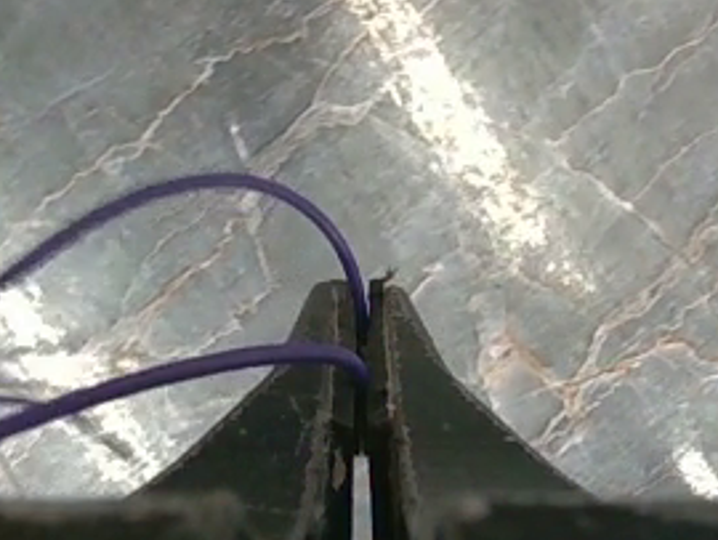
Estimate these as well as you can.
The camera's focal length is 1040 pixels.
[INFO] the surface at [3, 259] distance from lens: 193 mm
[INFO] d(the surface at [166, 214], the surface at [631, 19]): 94 mm
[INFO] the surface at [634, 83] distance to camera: 196 mm
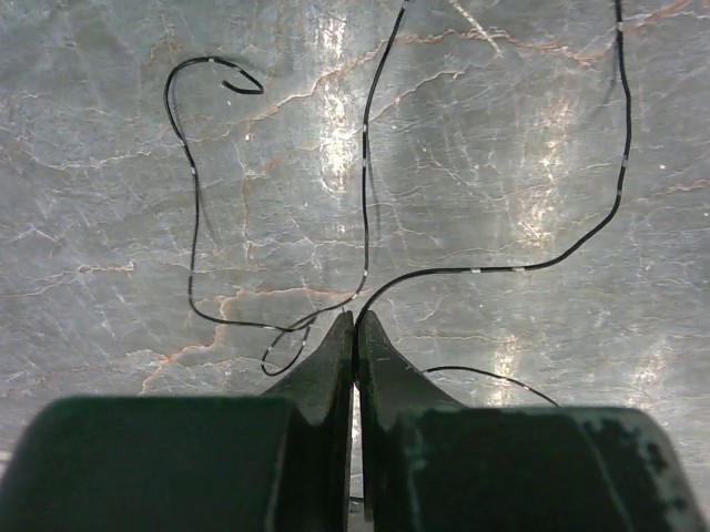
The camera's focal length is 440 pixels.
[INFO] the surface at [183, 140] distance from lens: 185 mm
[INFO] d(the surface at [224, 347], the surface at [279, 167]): 116 mm
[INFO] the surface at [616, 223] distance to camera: 178 mm
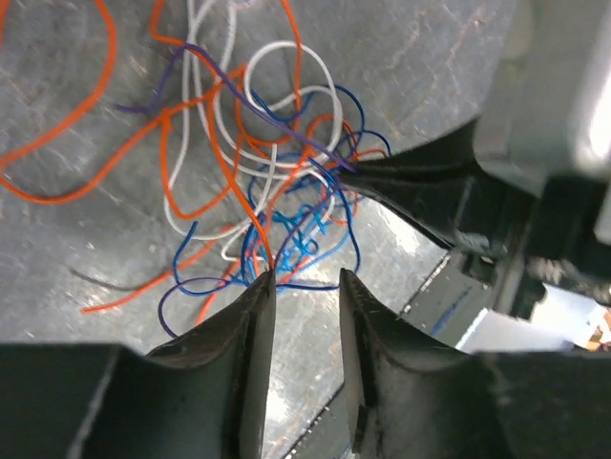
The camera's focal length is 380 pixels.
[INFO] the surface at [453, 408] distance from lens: 37 mm
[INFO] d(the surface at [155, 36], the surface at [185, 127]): 38 mm
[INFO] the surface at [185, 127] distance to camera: 170 mm
